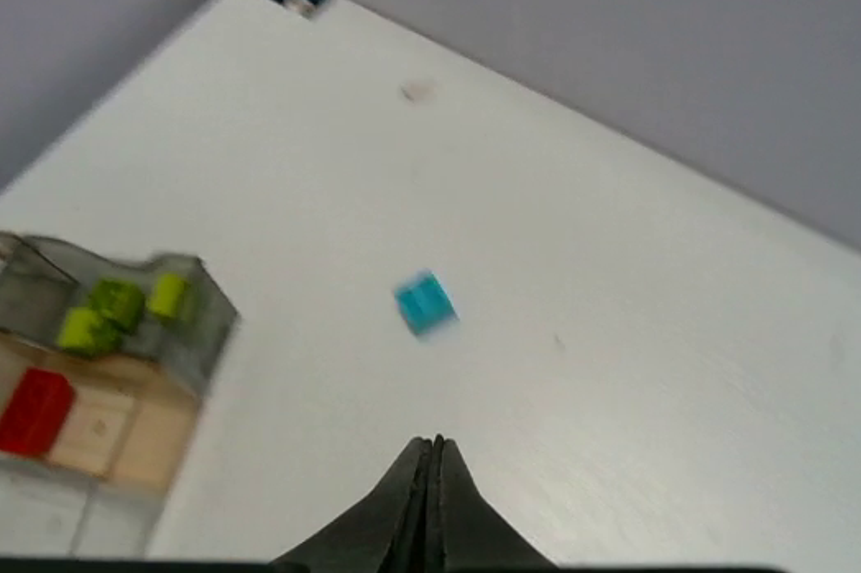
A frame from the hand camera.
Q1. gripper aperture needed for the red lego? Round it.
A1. About 4 cm

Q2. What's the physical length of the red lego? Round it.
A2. About 6 cm

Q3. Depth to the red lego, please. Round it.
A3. About 46 cm

